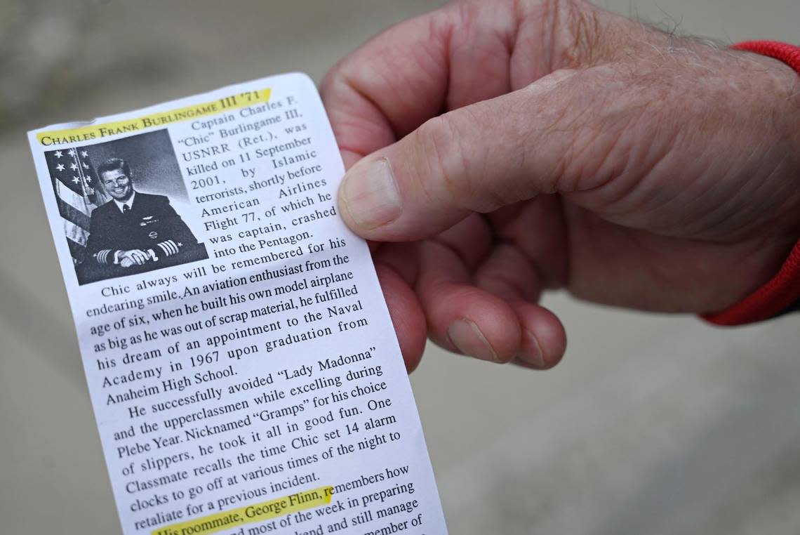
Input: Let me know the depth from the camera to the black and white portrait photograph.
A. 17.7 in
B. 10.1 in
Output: B.
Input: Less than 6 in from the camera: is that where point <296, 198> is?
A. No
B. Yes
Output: A.
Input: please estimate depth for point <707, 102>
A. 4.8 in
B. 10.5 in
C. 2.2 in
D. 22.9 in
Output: B.
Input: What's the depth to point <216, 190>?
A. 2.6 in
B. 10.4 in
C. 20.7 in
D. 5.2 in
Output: B.
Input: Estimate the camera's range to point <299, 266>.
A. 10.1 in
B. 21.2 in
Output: A.
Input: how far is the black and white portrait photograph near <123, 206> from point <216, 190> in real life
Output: 0.9 in.
